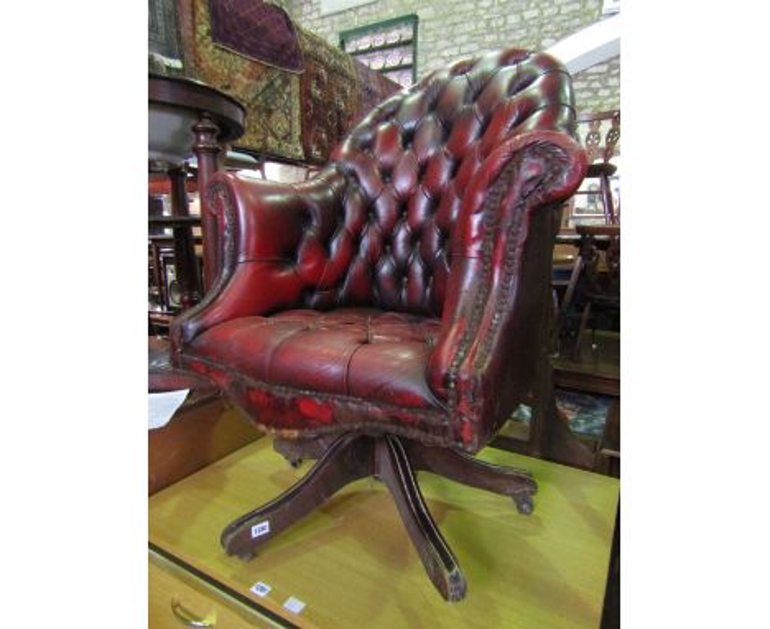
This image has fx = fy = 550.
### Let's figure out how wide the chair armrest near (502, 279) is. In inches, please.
~5.9 inches

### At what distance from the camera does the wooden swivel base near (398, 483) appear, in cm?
~111.8 centimetres

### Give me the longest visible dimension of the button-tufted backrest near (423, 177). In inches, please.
~32.7 inches

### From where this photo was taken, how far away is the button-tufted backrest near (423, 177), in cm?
~139.8 centimetres

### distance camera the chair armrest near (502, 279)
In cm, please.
~85.1 centimetres

